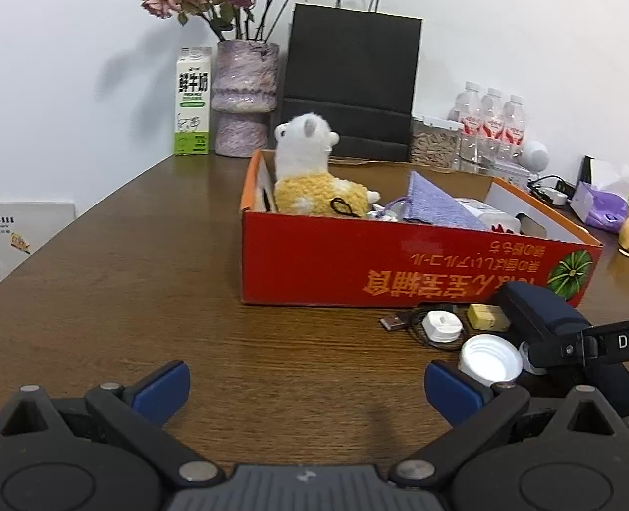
What's the z-distance of the spot at pixel (522, 37) from the camera?
(A) 15 inches
(B) 27 inches
(C) 9 inches
(D) 5 inches
Answer: B
How much distance separates the camera from the spot at pixel (457, 429)?
(A) 3 inches
(B) 11 inches
(C) 4 inches
(D) 7 inches
Answer: A
By what amount is the spot at pixel (134, 102) deeper than the spot at pixel (495, 338)?
(A) 34 inches
(B) 21 inches
(C) 8 inches
(D) 13 inches
Answer: B
Work out how far the spot at pixel (134, 102) is from the spot at pixel (345, 233).
(A) 31 inches
(B) 53 inches
Answer: A
